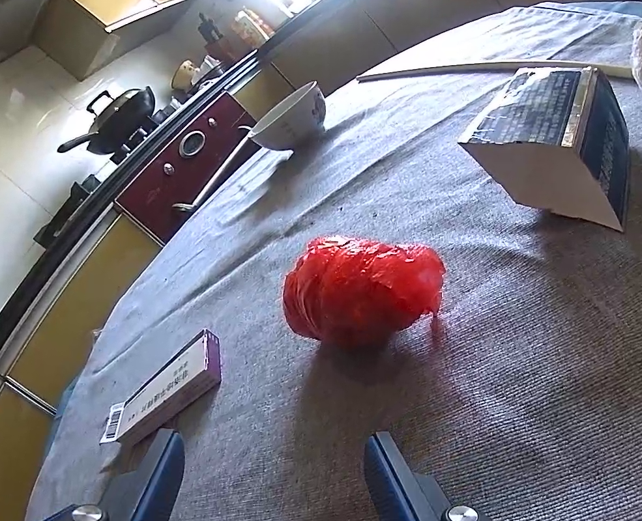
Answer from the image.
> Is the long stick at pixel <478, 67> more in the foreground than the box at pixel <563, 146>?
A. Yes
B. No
B
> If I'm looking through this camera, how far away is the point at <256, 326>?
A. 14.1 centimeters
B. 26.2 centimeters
B
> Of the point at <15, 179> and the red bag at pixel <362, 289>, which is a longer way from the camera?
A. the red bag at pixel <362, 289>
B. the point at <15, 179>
B
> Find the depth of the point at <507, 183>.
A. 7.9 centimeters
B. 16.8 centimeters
B
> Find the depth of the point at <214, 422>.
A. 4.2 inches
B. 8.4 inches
B
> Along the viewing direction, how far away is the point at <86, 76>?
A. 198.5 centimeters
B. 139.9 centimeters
B
